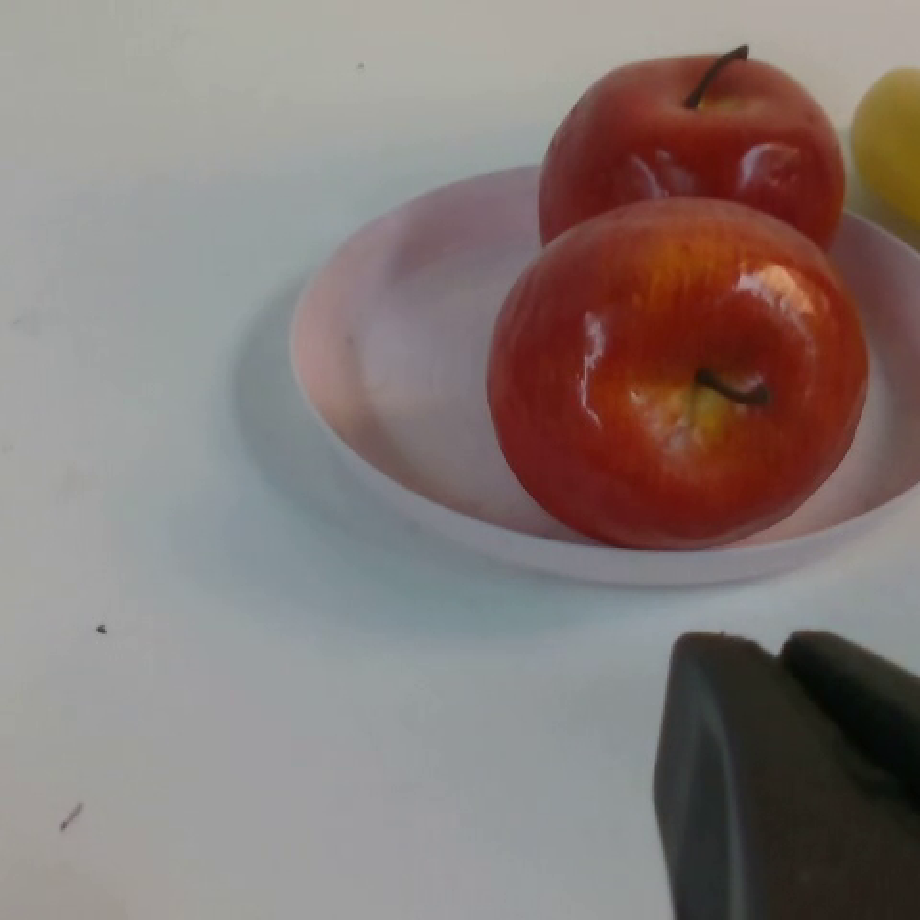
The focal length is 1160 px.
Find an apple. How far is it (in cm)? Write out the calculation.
Location: (677, 353)
Endpoints: (677, 198), (677, 549)
Apparent size = 549 - 198 = 351 px
Actual size ≈ 7.8 cm
Depth = focal length * actual size / apparent size = 1160 * 7.8 / 351 = 25.8 cm
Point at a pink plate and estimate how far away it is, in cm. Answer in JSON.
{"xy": [395, 315], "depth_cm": 36.8}
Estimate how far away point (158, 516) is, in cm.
30.9
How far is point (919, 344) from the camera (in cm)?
33.2
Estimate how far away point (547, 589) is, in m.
0.283
